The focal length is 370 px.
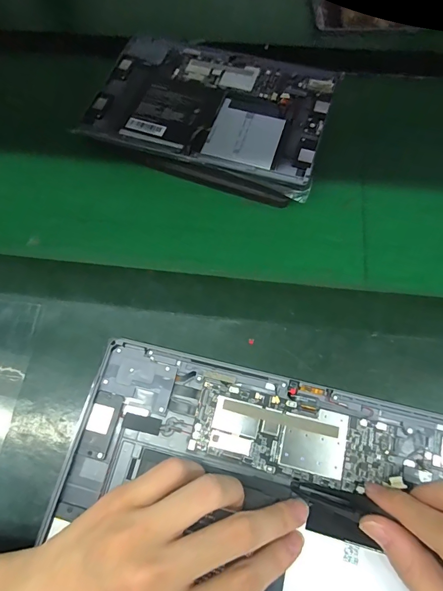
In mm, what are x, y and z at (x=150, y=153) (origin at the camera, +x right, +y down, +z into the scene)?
(-73, -146, 380)

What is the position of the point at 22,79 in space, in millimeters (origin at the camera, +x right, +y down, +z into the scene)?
(-296, -321, 546)

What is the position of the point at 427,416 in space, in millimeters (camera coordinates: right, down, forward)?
(130, 76, 231)

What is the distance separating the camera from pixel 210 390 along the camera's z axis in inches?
9.57

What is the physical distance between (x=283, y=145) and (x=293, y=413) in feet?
0.899

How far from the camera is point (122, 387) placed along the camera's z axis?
24.4cm

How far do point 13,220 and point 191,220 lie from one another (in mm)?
182

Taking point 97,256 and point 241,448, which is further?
point 97,256

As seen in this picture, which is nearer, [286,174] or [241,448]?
[241,448]

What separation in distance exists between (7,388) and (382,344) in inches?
12.20

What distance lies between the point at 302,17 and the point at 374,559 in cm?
62.3

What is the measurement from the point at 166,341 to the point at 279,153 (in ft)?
0.729

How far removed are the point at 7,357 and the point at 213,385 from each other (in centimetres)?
18.7

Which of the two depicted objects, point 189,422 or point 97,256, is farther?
point 97,256

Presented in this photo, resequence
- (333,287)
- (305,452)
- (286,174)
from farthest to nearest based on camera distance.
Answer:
(286,174) > (333,287) > (305,452)

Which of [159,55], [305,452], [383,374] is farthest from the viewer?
[159,55]

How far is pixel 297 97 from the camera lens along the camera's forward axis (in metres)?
0.414

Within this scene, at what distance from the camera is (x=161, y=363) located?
9.84 inches

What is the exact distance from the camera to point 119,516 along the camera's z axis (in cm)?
17.5

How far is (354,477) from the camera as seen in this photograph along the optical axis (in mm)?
222

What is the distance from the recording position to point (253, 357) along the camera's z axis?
1.000 feet

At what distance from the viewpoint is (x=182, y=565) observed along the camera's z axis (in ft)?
0.529

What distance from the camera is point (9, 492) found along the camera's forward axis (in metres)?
0.273
